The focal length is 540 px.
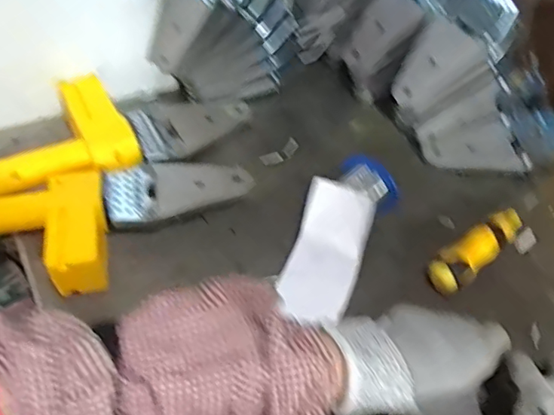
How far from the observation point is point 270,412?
12.59 inches

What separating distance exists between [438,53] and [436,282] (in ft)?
0.79

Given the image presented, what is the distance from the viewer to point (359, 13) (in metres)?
0.62

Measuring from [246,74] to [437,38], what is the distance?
206 millimetres

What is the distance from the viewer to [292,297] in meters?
0.47

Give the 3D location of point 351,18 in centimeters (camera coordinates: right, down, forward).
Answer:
(8.6, -21.9, 62.4)

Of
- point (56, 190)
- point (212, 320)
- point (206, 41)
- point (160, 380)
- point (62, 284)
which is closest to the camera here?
point (160, 380)

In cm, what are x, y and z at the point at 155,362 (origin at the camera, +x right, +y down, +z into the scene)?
(-6.9, 8.8, 30.2)

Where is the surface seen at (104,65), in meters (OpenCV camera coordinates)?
(-0.195, -0.161, 0.599)

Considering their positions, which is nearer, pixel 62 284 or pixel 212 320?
pixel 212 320

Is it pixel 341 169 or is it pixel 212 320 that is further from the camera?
pixel 341 169

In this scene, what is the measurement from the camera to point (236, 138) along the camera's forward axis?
1.943ft

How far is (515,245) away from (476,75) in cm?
18.0

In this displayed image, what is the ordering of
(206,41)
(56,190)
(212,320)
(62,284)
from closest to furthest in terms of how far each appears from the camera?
(212,320) < (62,284) < (56,190) < (206,41)

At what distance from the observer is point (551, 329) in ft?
1.54

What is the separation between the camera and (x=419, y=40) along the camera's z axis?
57.2cm

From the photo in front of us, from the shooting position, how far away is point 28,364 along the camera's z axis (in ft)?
0.91

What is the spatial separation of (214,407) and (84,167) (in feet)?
0.95

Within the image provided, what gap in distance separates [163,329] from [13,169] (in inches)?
10.70

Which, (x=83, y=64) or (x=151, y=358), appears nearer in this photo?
(x=151, y=358)

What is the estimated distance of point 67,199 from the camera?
47.7 centimetres

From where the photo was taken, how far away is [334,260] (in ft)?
1.53
